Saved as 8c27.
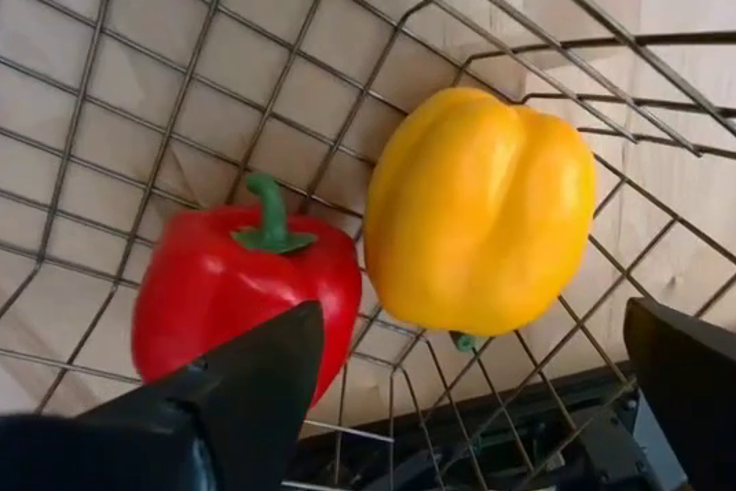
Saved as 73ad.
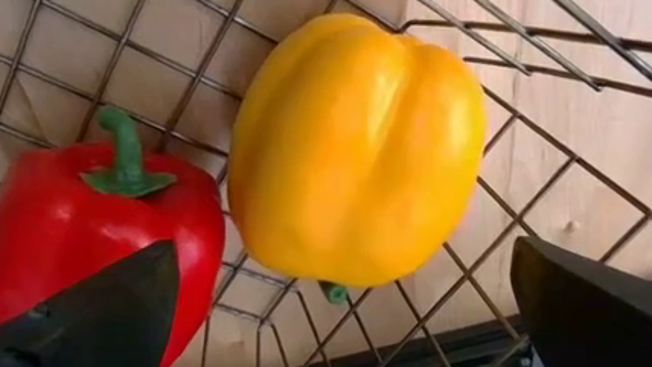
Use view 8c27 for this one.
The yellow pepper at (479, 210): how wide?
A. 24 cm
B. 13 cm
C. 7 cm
C
